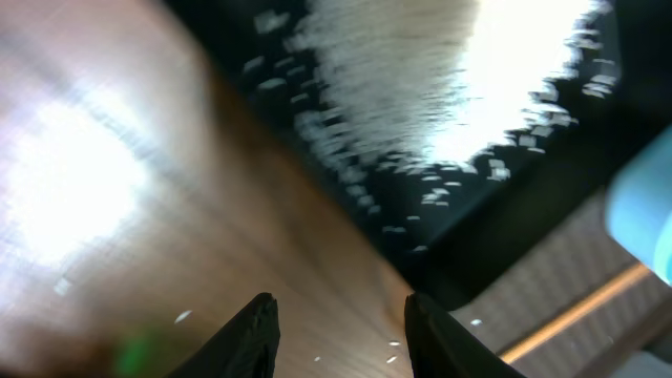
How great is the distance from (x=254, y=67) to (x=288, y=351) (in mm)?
164

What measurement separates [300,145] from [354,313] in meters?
0.117

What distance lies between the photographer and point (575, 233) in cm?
26.1

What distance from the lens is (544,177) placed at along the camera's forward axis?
0.205 m

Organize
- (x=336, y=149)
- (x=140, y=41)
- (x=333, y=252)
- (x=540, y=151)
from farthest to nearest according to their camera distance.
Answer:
(x=540, y=151), (x=333, y=252), (x=336, y=149), (x=140, y=41)

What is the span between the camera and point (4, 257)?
0.434ft

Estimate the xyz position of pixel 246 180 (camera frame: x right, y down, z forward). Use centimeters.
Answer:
(-4.1, -0.4, 15.3)

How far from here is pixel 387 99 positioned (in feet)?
0.523

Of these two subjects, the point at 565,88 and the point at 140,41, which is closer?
the point at 140,41

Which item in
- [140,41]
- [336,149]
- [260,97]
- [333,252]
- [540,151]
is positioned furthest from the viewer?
[540,151]

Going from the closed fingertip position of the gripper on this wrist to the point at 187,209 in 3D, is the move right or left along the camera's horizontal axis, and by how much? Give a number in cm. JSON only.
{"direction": "left", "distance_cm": 6.5}

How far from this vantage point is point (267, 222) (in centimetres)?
16.5

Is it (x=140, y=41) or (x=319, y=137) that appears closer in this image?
(x=140, y=41)

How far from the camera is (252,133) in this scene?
0.477 feet

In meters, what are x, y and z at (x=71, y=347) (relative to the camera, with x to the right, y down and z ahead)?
(-0.125, 0.074, 0.158)

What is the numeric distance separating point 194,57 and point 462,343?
126 millimetres

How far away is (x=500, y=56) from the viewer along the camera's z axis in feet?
0.560

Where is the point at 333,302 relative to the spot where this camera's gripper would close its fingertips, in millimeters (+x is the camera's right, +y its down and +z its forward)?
(-2, 34, 108)

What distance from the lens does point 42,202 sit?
129 millimetres

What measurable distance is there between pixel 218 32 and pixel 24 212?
0.330ft

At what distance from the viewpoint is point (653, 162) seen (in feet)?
0.699

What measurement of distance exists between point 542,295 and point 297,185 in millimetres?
242

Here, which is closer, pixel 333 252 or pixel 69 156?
pixel 69 156

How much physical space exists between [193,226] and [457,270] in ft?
0.474

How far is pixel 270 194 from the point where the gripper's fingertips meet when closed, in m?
0.078

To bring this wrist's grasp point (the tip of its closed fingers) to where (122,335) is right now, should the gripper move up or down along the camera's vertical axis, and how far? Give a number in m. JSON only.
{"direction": "down", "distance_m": 0.037}

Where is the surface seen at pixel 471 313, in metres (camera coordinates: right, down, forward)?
(0.102, 0.094, 0.258)
